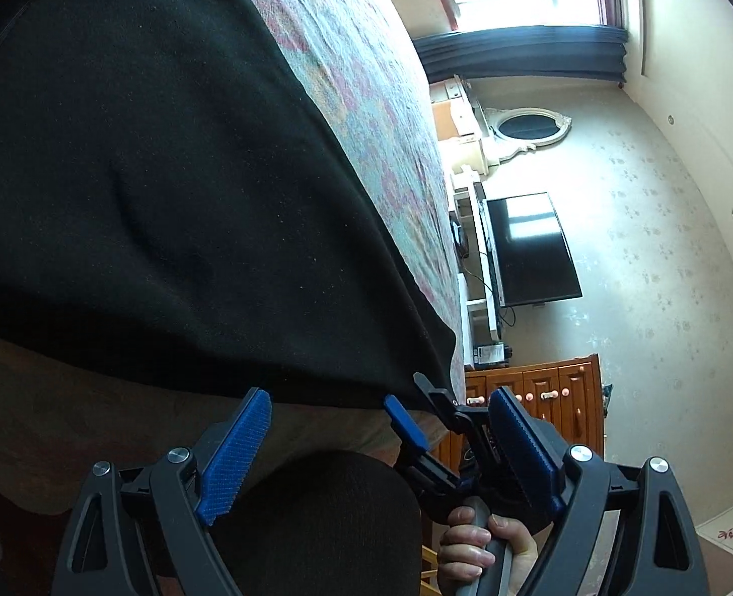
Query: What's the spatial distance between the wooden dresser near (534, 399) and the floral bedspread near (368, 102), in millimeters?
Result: 1458 mm
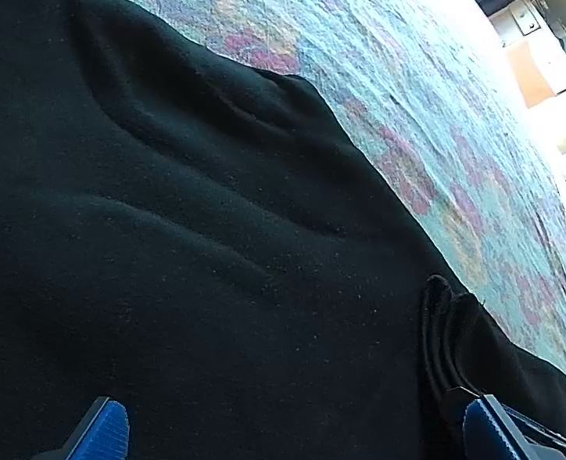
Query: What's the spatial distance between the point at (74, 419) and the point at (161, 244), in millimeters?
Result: 63 mm
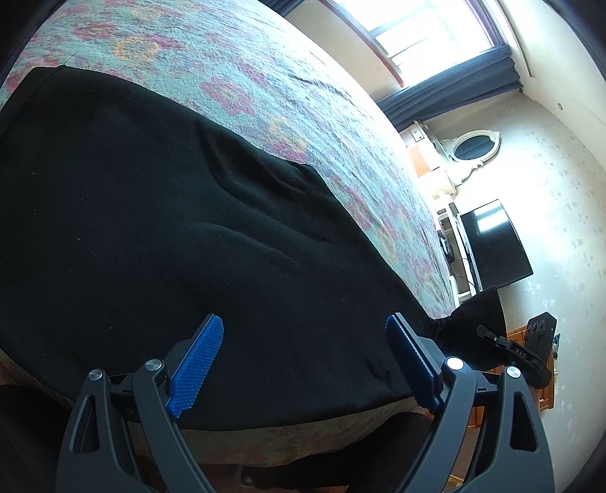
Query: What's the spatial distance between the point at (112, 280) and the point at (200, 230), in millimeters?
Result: 63 mm
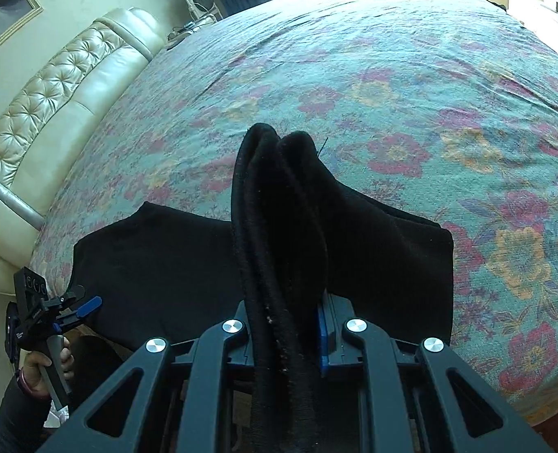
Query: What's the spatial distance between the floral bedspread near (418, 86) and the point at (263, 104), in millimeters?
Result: 273 mm
